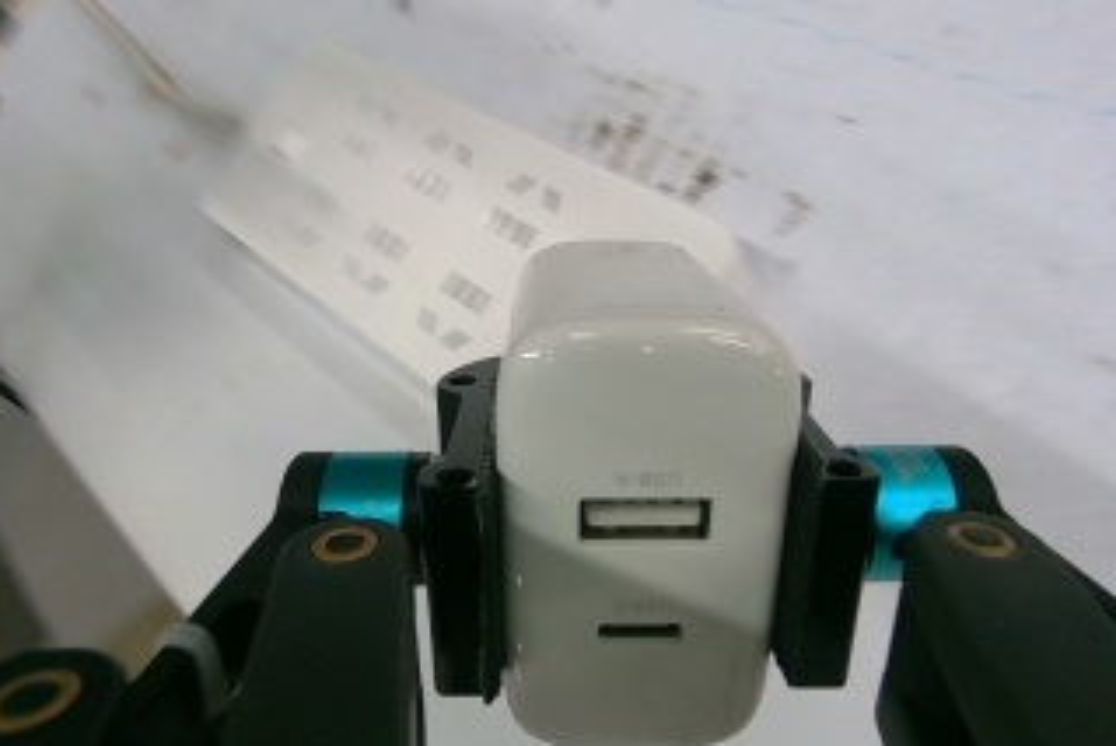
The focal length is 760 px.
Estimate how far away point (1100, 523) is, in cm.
18.4
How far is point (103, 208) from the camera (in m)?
0.388
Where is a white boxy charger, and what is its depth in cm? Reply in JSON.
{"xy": [648, 394], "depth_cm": 8.2}
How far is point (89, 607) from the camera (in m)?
1.245
